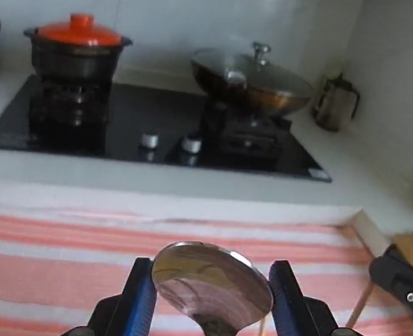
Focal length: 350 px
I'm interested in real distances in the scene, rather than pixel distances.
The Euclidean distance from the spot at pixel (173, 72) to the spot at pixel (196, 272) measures 40 inches.
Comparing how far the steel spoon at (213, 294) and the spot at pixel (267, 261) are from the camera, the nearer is the steel spoon at (213, 294).
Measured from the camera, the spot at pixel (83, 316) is 16 inches away.
